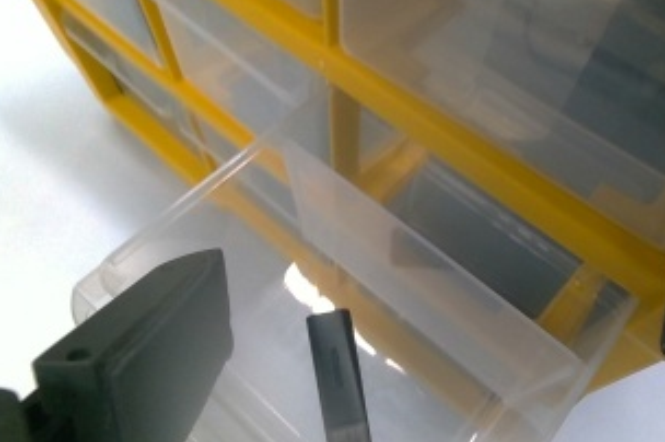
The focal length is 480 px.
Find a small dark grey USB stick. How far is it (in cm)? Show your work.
Position in the image: (331, 340)
Endpoints: (321, 394), (362, 387)
Apparent size = √((362 - 321)² + (394 - 387)²) = 42 px
Actual size ≈ 1.6 cm
Distance from the camera = focal length · actual size / apparent size = 480 · 1.6 / 42 = 18.3 cm
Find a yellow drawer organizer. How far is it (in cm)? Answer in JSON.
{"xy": [119, 20], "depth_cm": 25.7}
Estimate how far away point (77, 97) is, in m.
0.400
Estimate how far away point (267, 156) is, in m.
0.155
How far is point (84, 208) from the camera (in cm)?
35.0
